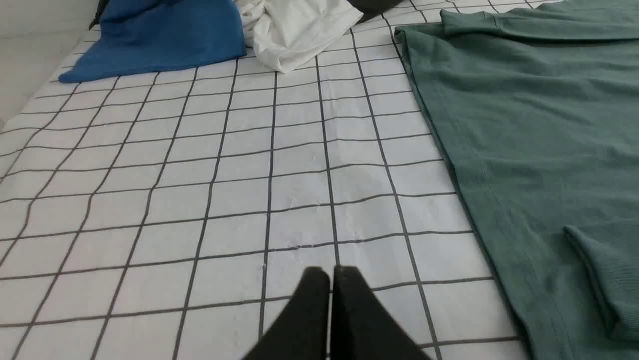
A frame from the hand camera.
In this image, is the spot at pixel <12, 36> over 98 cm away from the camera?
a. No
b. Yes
a.
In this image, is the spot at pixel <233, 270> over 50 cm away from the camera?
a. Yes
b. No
b.
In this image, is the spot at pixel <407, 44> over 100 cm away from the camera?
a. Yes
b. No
b.
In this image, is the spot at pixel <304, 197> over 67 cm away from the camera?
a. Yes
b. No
b.
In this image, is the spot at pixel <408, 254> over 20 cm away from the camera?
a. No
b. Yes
b.
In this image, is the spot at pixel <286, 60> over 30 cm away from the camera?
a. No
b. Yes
b.
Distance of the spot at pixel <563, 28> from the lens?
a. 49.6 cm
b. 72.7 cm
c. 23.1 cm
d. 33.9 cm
a.
